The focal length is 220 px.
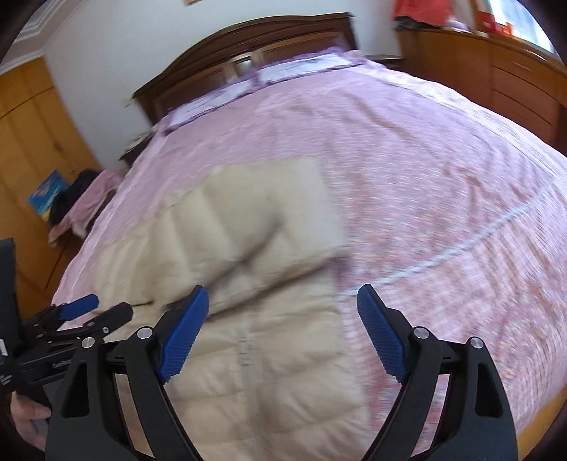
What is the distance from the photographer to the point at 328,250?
0.634 ft

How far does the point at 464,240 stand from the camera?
0.183m

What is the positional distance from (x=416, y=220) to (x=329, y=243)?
12.1cm

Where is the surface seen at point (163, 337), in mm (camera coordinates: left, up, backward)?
(45, -40, -68)

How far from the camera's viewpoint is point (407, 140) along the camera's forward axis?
342 millimetres

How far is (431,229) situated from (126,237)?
534 mm

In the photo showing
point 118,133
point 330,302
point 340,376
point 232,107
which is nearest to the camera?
point 340,376

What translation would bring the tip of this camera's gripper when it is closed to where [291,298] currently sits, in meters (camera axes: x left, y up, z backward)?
(-0.008, -0.023, -0.063)

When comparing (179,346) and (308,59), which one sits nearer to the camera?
(179,346)

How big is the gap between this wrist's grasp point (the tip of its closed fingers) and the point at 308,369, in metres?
0.073

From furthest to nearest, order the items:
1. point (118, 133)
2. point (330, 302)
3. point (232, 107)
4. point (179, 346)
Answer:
point (118, 133) → point (232, 107) → point (330, 302) → point (179, 346)

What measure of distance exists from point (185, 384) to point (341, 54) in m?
1.957

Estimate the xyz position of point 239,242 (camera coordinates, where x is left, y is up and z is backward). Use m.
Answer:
(0.041, -0.010, -0.212)

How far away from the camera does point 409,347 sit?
0.062 meters

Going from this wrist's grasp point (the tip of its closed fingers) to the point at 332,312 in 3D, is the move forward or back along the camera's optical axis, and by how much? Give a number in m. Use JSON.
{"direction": "forward", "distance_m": 0.047}

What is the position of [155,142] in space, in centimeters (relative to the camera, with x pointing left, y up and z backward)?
(80.1, 56.6, -113.9)

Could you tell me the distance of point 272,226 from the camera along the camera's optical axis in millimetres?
215

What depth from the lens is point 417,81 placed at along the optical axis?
62.5cm

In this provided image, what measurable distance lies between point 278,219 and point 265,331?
10.8 centimetres

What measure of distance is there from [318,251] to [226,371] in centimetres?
13.8

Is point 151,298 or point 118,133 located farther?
point 118,133

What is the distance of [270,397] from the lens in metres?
0.137

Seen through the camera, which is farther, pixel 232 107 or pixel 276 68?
pixel 276 68

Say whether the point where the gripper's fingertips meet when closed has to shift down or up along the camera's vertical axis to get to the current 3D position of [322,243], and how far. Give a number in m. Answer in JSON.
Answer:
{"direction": "up", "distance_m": 0.027}

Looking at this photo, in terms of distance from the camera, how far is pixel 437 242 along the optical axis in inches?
7.74

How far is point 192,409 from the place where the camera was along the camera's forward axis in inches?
5.58
